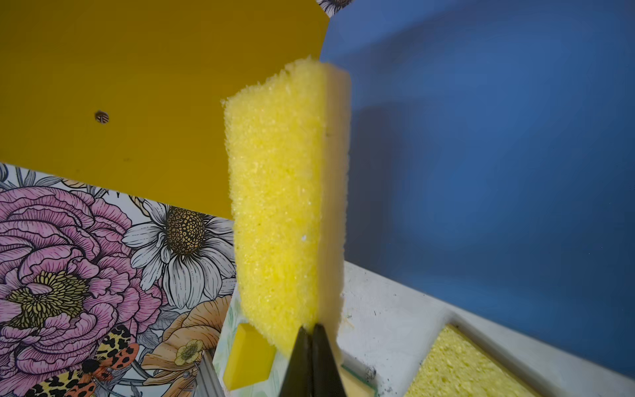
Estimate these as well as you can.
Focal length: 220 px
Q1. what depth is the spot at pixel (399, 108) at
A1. Around 13.4 centimeters

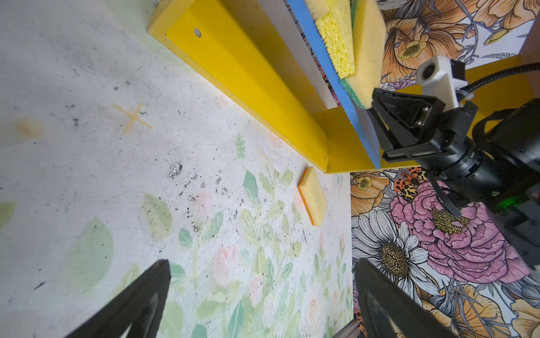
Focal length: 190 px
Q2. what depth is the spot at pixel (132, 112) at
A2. Around 17.4 centimeters

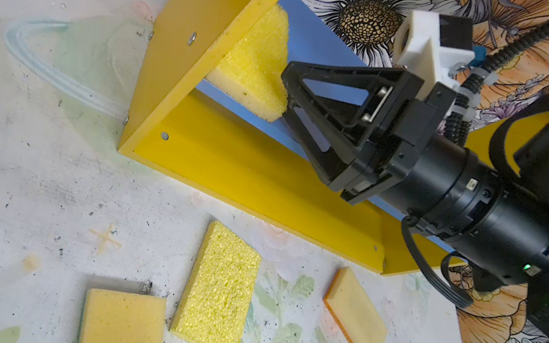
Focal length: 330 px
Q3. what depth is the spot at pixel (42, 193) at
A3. Around 25.9 centimeters

